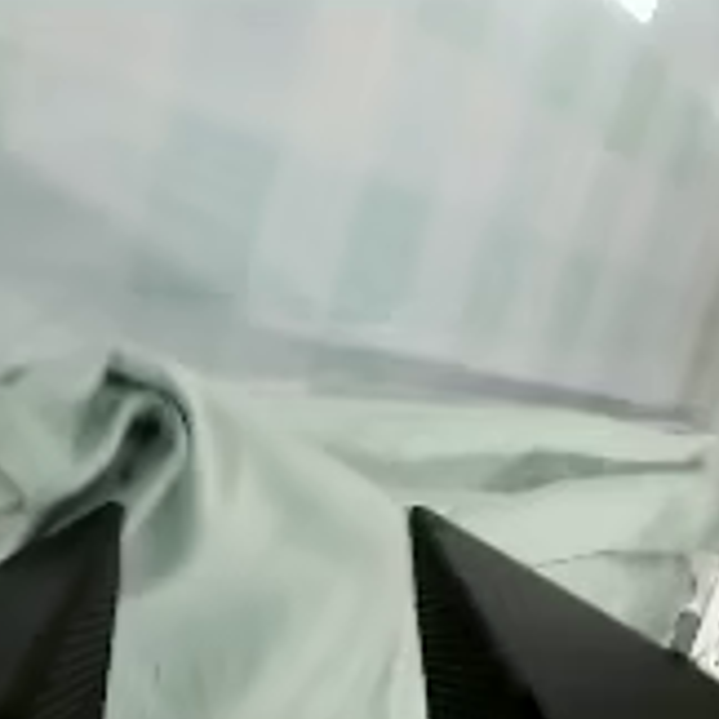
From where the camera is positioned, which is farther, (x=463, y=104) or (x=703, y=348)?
(x=703, y=348)

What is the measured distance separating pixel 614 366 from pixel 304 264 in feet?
0.848

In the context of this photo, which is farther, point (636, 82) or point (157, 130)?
point (636, 82)

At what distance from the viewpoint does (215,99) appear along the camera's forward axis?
0.751ft

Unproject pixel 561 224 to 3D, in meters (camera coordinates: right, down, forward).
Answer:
(0.074, -0.050, 0.397)

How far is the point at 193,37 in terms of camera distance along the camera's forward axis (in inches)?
8.59

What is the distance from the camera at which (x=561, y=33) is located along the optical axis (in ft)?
1.154

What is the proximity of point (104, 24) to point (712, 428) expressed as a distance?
556mm

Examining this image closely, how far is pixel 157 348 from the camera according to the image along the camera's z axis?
0.778 ft

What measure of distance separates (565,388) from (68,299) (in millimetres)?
282

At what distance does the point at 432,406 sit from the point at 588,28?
138 millimetres

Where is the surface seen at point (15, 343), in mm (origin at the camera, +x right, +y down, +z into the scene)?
(-66, -3, 202)

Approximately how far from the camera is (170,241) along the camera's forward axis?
23.0 centimetres

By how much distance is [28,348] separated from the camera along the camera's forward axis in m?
0.205

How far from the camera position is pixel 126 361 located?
0.224 metres

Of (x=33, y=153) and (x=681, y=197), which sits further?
(x=681, y=197)

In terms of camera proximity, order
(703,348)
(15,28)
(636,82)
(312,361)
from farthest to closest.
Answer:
(703,348), (636,82), (312,361), (15,28)

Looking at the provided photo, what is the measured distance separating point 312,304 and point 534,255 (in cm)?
13.1

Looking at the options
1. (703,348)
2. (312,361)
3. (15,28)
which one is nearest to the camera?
(15,28)

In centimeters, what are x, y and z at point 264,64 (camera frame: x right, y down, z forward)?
(-2.1, -6.6, 23.9)

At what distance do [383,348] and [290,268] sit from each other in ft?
0.192

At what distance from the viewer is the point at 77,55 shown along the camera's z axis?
0.195m

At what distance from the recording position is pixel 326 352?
0.964 feet
